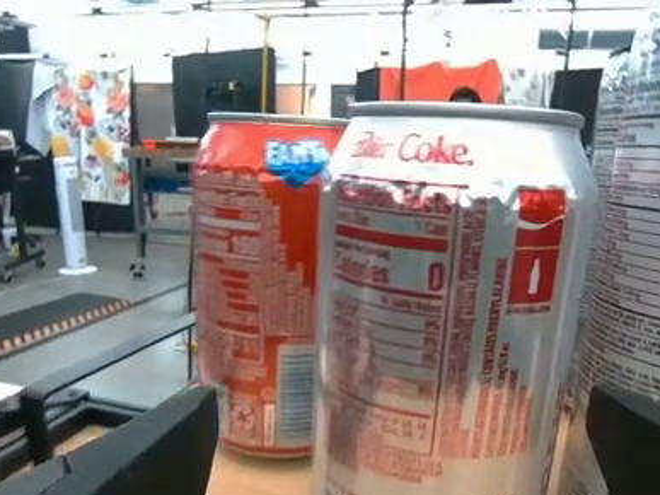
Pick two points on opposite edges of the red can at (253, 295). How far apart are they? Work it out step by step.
Physical size: about 11.5 cm
Edges: (238, 450), (271, 119)
Apparent size = sqrt((271 - 238)^2 + (450 - 119)^2) = 333 px
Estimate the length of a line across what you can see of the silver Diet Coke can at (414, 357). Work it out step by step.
Physical size: about 5.9 cm
Edges: (318, 354), (569, 362)
Apparent size = sqrt((569 - 318)^2 + (362 - 354)^2) = 251 px
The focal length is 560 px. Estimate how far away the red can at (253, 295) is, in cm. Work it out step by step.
Distance = focal length * physical size / apparent size = 560 * 11.5 / 333 = 19.3 cm
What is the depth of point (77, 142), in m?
5.117
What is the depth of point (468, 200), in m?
0.108
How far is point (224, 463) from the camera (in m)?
0.203
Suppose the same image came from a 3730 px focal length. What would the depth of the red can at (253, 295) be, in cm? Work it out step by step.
Distance = focal length * physical size / apparent size = 3730 * 11.5 / 333 = 128.8 cm
